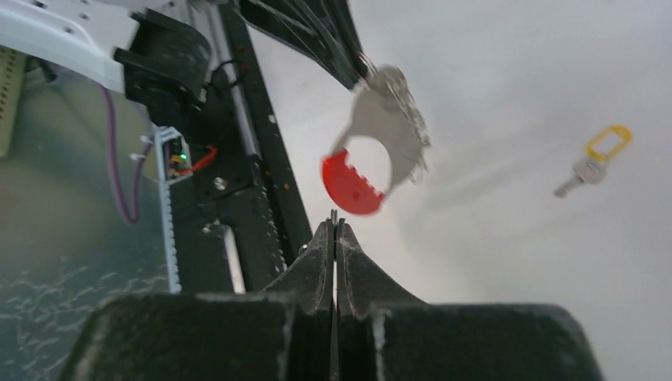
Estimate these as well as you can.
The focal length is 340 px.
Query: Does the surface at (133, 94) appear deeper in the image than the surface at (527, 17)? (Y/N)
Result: N
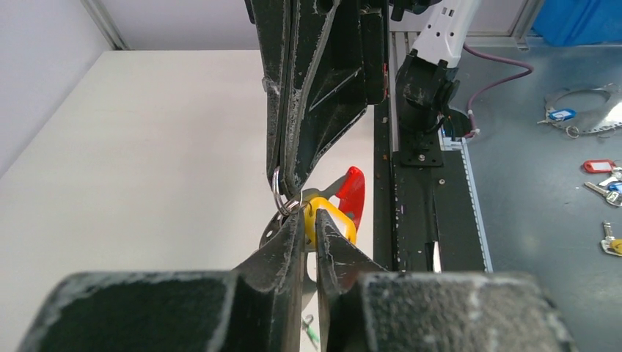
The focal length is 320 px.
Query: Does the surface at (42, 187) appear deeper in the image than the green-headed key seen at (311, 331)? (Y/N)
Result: Y
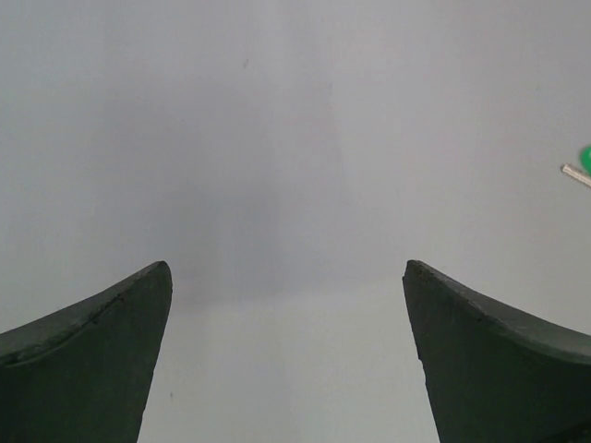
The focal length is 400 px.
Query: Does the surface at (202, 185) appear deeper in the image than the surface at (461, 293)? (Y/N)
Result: Y
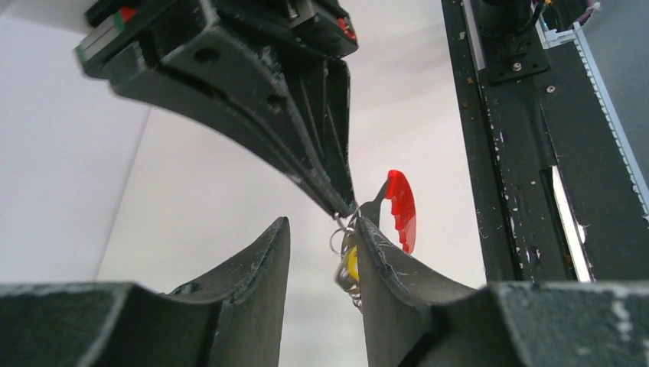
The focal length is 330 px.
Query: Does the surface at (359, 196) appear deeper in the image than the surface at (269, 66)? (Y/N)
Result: Y
